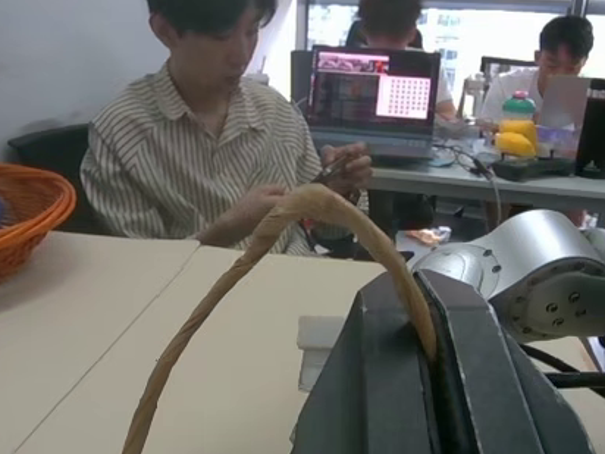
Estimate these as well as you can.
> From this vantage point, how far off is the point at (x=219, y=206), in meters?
Maybe 1.008m.
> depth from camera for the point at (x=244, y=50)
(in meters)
The camera is 0.946m from the point at (x=244, y=50).
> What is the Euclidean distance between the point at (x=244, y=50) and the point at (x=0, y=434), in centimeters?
Somewhere around 69.4cm.
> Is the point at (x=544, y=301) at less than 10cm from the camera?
No.
